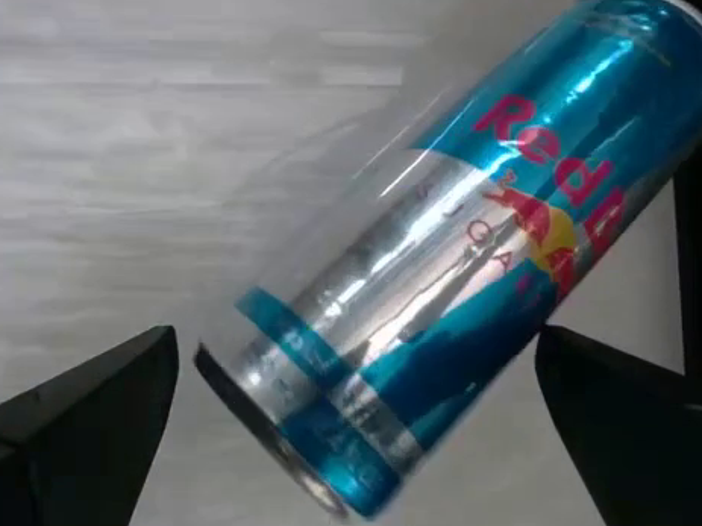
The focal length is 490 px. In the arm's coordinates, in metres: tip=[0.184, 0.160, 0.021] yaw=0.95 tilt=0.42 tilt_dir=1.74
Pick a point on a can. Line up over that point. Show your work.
Can: at (411, 293)
Spot straight below the gripper: (364, 346)
Offset right in the picture ≈ 0.002 m
Offset up in the picture ≈ 0.014 m
Picture right, in the arm's axes = (cos(yaw), sin(yaw)) = (cos(0.95), sin(0.95)) = (0.582, 0.813)
Picture up, in the arm's axes = (-sin(yaw), cos(yaw)) = (-0.813, 0.582)
Move = offset right × picture right + offset up × picture up = 0.002 × (0.582, 0.813) + 0.014 × (-0.813, 0.582) = (-0.010, 0.010) m
Target = tip + move = (0.184, 0.160) + (-0.010, 0.010) = (0.174, 0.170) m
Distance to move = √((-0.010)² + 0.010²) = 0.014 m
Lined up already (within 0.02 m)? 0.014 < 0.02, so yes
